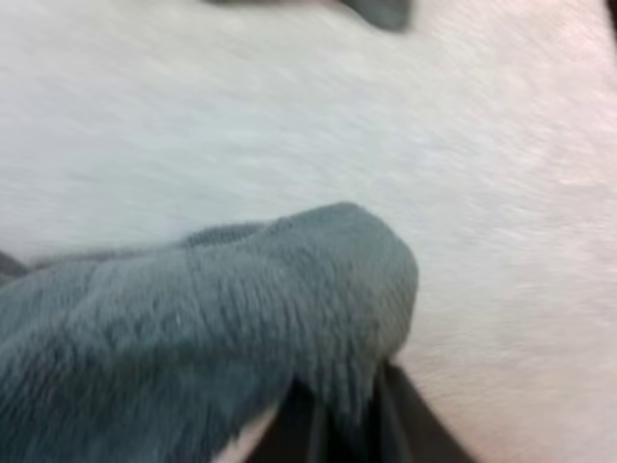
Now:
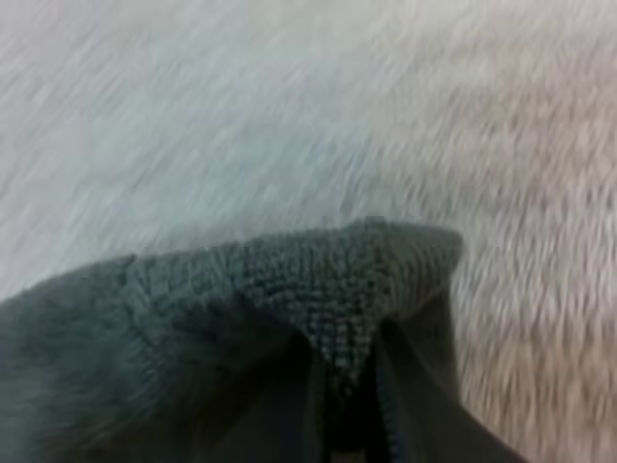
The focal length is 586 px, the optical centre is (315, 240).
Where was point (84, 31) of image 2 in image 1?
[97, 83]
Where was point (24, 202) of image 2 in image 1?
[54, 148]
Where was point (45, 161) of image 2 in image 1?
[68, 133]
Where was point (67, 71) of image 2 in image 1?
[86, 98]
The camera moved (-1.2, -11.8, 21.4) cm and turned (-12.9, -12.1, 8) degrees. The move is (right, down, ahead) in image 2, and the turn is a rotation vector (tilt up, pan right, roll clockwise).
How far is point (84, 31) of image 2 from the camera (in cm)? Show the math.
Match in image 1: (97, 83)
Lens distortion: small
With the camera's turn undone = (97, 83) rotated by (12.9, 12.1, -8) degrees = (189, -30)
Parallax in x = 189 − 84 = 105 px
Pixels from centre = 189 − 315 = -126 px
Depth = (focal length × move right − pixels from centre × move ahead) / parallax = (586 × (-1.2) − (-126) × 21.4) / 105 = (-703.2 − (-2696.4)) / 105 = 1993.2 / 105 = 19.0 cm
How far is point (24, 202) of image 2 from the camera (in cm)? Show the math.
Match in image 1: (54, 148)
Lens distortion: small
With the camera's turn undone = (54, 148) rotated by (12.9, 12.1, -8) degrees = (163, 47)
Parallax in y = 47 − 202 = -155 px
Pixels from centre = 47 − 240 = -193 px
Depth = (focal length × move down − pixels from centre × move ahead) / parallax = (586 × (-11.8) − (-193) × 21.4) / (-155) = (-6914.8 − (-4130.2)) / (-155) = -2784.6 / (-155) = 18.0 cm
